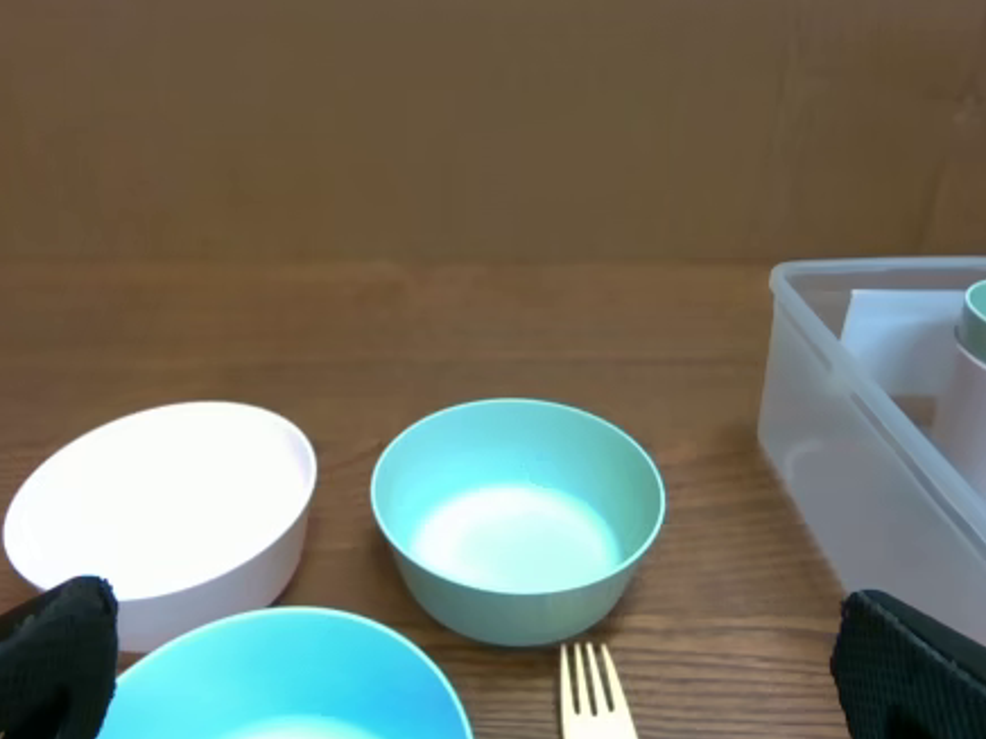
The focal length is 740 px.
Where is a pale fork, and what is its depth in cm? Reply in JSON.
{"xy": [598, 701], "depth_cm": 26.3}
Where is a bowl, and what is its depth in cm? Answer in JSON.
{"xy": [516, 496], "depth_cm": 35.4}
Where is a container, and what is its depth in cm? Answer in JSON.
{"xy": [844, 401], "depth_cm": 29.3}
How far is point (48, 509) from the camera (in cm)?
28.8
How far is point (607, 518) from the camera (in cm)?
33.3
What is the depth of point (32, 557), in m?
0.26
